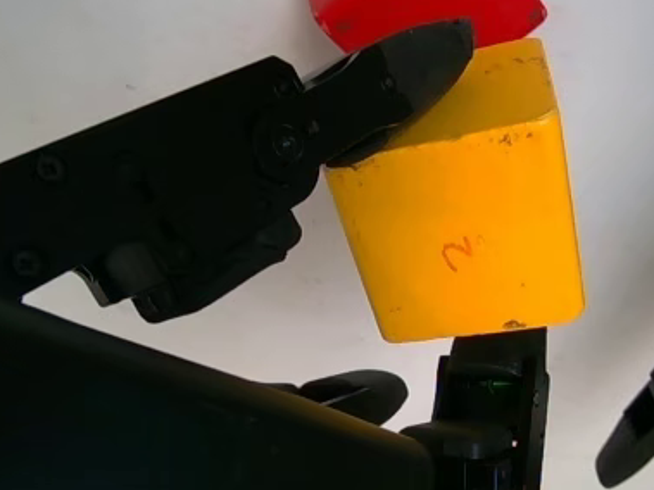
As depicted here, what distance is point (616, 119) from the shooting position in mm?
273

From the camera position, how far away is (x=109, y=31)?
0.228 metres

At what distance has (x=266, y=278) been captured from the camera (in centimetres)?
31.9

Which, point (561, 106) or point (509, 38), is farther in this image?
point (561, 106)

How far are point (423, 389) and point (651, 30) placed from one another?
0.232 meters

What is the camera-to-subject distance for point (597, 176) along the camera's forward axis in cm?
29.4

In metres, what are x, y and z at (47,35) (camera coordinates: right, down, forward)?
(-0.090, -0.067, 0.227)

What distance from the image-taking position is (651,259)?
1.100ft

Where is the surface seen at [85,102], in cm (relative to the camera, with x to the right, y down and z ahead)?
(-8.4, -4.9, 24.5)

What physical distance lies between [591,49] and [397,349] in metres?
0.187

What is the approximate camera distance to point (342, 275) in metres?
0.323

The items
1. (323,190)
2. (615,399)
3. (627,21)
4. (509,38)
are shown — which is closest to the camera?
(509,38)

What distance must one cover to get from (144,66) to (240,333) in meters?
0.151

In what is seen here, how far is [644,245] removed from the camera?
0.328 metres

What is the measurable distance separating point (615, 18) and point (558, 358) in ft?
0.694

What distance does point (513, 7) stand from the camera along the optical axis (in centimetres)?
18.2

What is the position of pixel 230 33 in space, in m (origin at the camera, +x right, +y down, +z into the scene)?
(-0.032, -0.070, 0.233)

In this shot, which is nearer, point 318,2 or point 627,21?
point 318,2

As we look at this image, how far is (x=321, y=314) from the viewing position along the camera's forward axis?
1.122 ft

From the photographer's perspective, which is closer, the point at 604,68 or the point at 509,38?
the point at 509,38

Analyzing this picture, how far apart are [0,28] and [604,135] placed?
22.7 cm

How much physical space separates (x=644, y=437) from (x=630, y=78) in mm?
173

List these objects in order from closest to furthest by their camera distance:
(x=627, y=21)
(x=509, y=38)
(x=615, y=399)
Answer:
(x=509, y=38), (x=627, y=21), (x=615, y=399)
